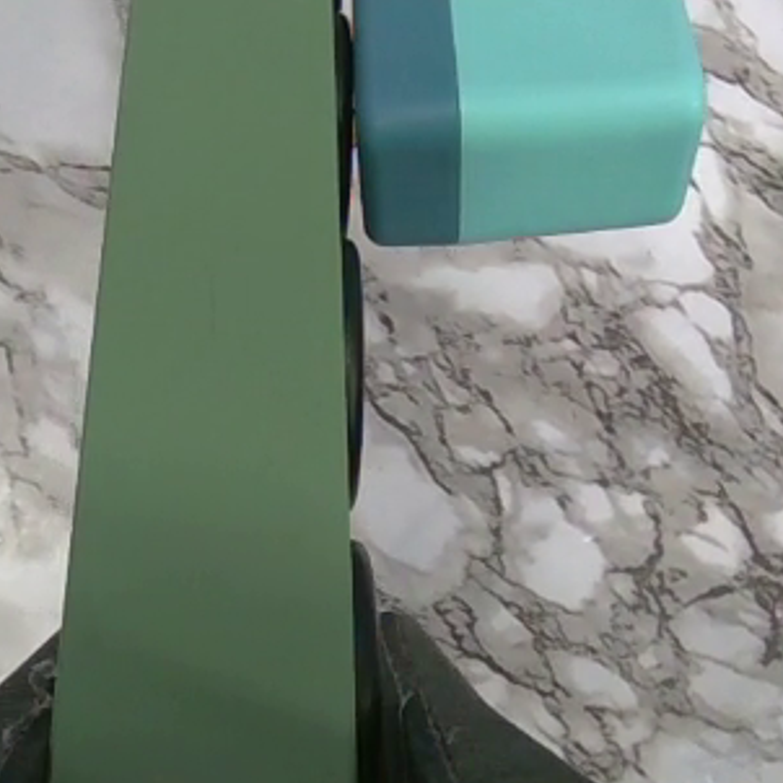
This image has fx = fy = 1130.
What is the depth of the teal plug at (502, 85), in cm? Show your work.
Actual span: about 4.5 cm
Opposite edges: (356, 96), (700, 72)
Span in the image = sqrt((700 - 356)^2 + (96 - 72)^2) = 345 px
Distance = focal length * actual span / span in the image = 1130 * 4.5 / 345 = 14.7 cm
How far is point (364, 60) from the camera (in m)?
0.152
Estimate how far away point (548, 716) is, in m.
0.284
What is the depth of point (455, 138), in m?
0.149
